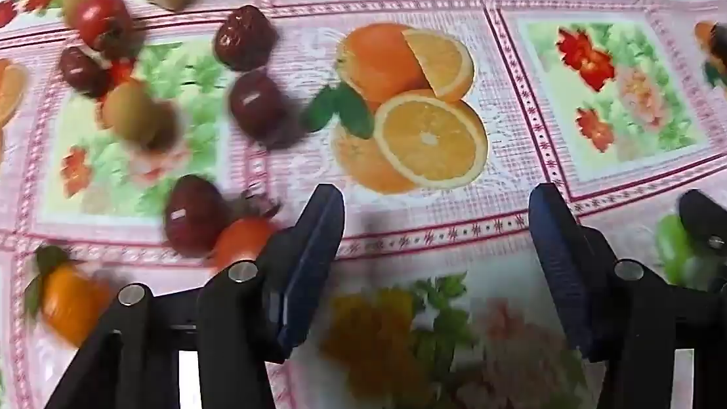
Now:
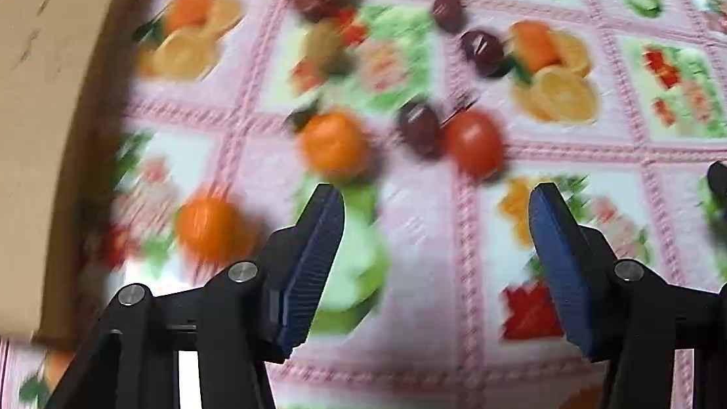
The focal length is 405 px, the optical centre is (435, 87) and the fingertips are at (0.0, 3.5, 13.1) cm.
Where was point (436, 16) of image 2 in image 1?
[222, 50]
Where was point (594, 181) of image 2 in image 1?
[480, 278]
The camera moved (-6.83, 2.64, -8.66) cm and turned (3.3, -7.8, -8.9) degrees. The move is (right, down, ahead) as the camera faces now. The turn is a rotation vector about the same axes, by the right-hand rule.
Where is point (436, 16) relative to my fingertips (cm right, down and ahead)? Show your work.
Same point in image 1: (222, 50)
Lens distortion: too large to triangulate
Estimated depth: about 25.9 cm
Right of the camera = (x - centre x) * depth / focal length = (436 - 435) * 25.9 / 405 = 0.1 cm
Down from the camera = (y - centre y) * depth / focal length = (16 - 87) * 25.9 / 405 = -4.5 cm
From the fingertips = (right, down, depth) - fingertips = (0.1, -4.5, 25.9) - (0.0, 3.5, 13.1) = (0.1, -8.0, 12.8) cm
If I closed now, would that point be between the fingertips? no
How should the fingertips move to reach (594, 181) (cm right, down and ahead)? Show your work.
Same point in image 1: (480, 278)
Lens distortion: large, but it mostly cancels out here
Corrected for the turn = (480, 278) rotated by (-3.3, 7.8, 8.9) degrees = (505, 321)
Parallax in y = 321 - 181 = 140 px
Pixels from centre = 321 - 87 = 234 px
Depth = (focal length * move down - pixels from centre * move ahead) / parallax = (405 * 2.64 - 234 * (-8.66)) / 140 = (1069.2 - (-2026.44)) / 140 = 3095.64 / 140 = 22.1 cm
Right of the camera: about 9.4 cm
Down from the camera: about 5.5 cm
From the fingertips = (right, down, depth) - fingertips = (9.4, 5.5, 22.1) - (0.0, 3.5, 13.1) = (9.4, 2.0, 9.0) cm
If I closed now, would that point be between the fingertips? no
